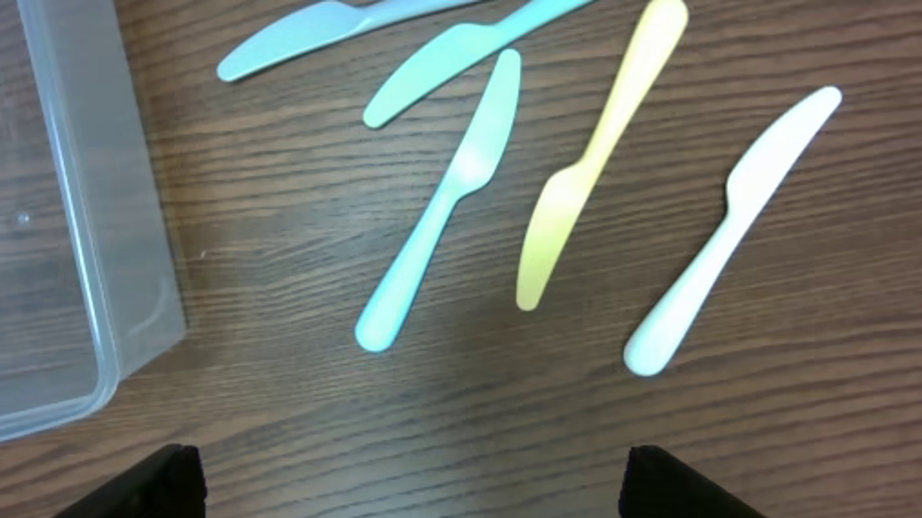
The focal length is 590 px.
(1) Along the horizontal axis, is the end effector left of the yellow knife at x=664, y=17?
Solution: yes
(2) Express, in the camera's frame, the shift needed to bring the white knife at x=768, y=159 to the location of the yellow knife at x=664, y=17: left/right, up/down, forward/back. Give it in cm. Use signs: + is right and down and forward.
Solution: [-5.4, -7.0, -0.3]
